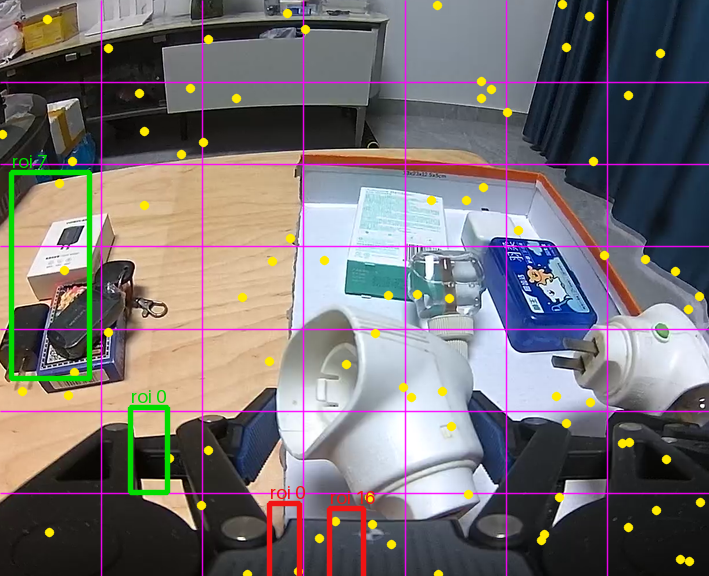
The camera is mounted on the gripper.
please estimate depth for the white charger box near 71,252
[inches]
11.3
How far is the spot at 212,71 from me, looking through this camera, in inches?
42.3
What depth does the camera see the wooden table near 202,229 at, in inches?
14.2
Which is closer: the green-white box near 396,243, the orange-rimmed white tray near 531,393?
orange-rimmed white tray
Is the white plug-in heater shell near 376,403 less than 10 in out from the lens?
Yep
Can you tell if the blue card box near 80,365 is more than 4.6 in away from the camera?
Yep
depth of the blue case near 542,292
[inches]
10.8
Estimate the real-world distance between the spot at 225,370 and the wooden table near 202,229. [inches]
6.1
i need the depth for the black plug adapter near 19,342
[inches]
8.9
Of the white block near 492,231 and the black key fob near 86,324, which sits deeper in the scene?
white block
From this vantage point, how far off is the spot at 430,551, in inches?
2.1
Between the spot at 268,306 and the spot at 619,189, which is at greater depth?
spot at 619,189
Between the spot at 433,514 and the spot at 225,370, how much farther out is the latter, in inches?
6.1
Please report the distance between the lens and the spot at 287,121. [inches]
60.4
